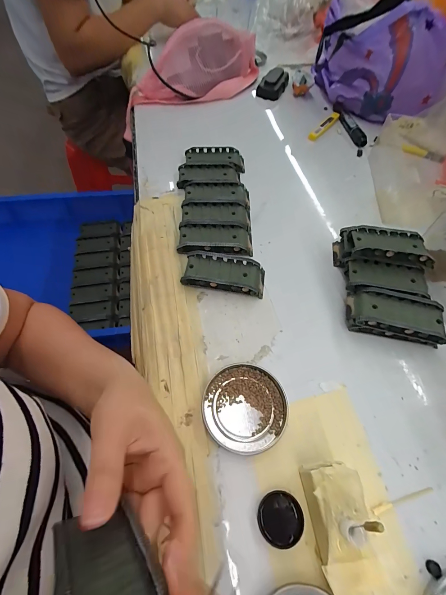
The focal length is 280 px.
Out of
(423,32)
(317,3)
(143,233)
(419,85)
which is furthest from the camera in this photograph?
(317,3)

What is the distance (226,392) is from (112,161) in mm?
919

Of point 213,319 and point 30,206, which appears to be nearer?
point 213,319

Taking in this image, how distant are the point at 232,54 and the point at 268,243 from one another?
47.0 cm

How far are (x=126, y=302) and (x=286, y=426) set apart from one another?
0.436m

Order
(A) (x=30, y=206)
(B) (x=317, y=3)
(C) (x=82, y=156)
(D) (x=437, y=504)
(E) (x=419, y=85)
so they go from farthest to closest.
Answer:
(C) (x=82, y=156) > (B) (x=317, y=3) > (A) (x=30, y=206) > (E) (x=419, y=85) > (D) (x=437, y=504)

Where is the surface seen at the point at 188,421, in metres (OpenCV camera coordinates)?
(-0.032, 0.116, 0.258)

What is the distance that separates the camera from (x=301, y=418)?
10.24 inches

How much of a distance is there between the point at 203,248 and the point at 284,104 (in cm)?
46.5

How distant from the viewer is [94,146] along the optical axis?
0.876 m

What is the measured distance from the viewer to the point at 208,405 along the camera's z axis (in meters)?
0.266

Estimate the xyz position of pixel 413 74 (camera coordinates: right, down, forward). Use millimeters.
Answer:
(337, -393, 485)

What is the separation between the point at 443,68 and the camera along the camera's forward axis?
0.489m

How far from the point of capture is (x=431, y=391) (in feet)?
0.930

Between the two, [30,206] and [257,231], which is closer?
[257,231]

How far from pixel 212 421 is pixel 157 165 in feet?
2.177

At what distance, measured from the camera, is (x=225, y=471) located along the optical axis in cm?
23.7

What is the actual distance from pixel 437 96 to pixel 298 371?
60.5 centimetres

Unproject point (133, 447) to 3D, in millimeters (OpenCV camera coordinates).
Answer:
(-63, 105, 193)

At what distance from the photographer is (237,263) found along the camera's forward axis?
0.340 meters

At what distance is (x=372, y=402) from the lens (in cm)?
27.6

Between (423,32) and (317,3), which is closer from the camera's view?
(423,32)

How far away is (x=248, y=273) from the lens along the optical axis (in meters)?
0.334
